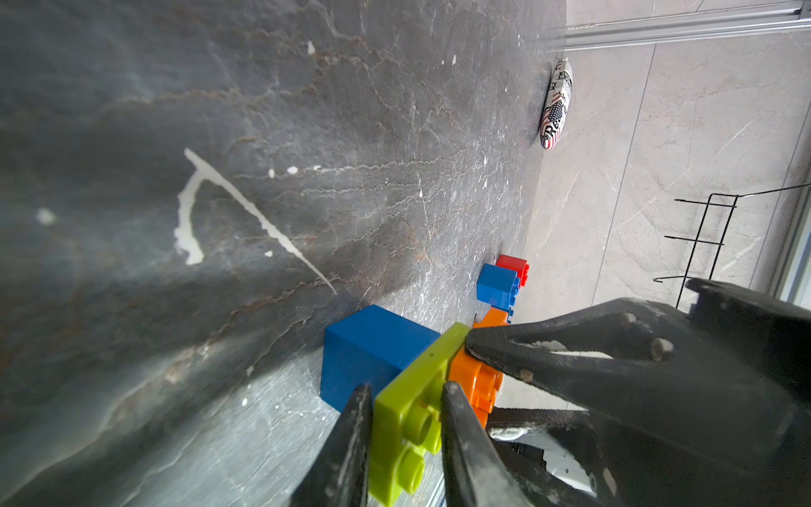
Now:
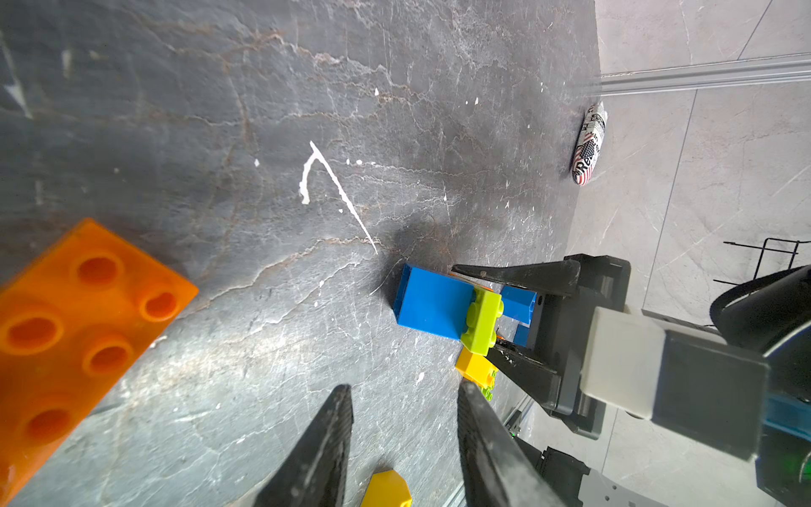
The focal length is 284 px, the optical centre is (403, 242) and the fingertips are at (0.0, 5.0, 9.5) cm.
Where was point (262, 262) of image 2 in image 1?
[115, 392]
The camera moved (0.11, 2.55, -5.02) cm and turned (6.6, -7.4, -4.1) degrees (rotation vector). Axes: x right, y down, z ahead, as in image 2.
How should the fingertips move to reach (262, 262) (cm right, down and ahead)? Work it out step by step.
In image 1: (115, 392)
Lens distortion: small
Without the rotation = (115, 392) rotated by (-6.6, 7.4, 4.1) degrees = (157, 397)
Parallax in y = 397 − 262 = 135 px
Pixels from centre = 397 − 242 = 155 px
Depth = (focal length × move down − pixels from centre × move ahead) ÷ parallax = (284 × 2.55 − 155 × (-5.02)) ÷ 135 = (724.2 − (-778.1)) ÷ 135 = 1502.3 ÷ 135 = 11.1 cm
Right of the camera = (x − centre x) × depth ÷ focal length = (262 − 403) × 11.1 ÷ 284 = -5.5 cm
Down from the camera = (y − centre y) × depth ÷ focal length = (262 − 242) × 11.1 ÷ 284 = 0.8 cm
Offset = (right, down, depth) − fingertips = (-5.5, 0.8, 11.1) − (0.0, 5.0, 9.5) = (-5.5, -4.2, 1.6) cm
Is that point where the fingertips would close? no
